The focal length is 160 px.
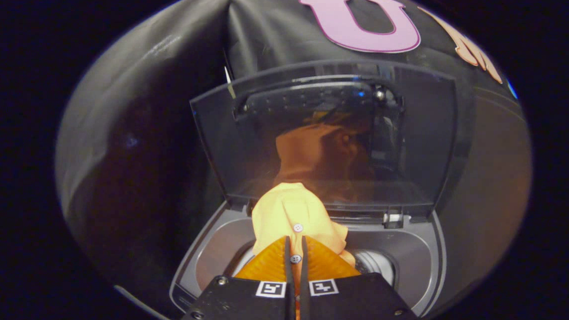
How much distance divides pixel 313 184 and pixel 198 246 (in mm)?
216

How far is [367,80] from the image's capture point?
4.80 inches

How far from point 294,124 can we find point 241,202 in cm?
19.7

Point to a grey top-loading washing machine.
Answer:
(424, 256)

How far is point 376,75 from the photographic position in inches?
4.60

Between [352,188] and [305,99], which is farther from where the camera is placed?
[352,188]

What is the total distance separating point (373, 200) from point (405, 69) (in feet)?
0.645

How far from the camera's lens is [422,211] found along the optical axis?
0.172 metres

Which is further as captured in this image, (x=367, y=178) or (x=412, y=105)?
(x=367, y=178)

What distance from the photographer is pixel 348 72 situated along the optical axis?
12.5cm

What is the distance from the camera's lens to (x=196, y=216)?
30.6 cm

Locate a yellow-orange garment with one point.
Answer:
[294, 219]

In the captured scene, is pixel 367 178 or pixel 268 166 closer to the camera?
pixel 367 178

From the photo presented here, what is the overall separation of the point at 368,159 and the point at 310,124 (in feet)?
0.262

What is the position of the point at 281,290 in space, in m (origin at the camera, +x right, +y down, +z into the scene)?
(-0.003, 0.068, 0.052)

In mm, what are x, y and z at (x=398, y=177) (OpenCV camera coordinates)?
(141, 23, 167)

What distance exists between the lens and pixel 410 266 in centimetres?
11.7

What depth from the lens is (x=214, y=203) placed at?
34.7cm

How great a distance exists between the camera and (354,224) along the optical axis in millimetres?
201
